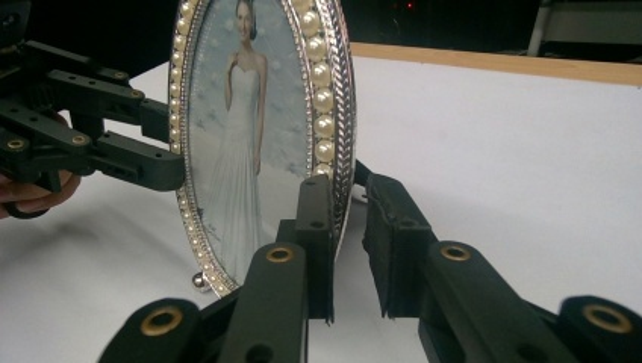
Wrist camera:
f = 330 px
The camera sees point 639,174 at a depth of 8.7 in.
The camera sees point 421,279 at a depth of 2.9 in.
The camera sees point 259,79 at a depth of 5.1 in.
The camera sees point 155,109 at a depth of 7.6 in.
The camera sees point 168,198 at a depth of 10.4 in.
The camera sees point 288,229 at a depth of 3.2 in.
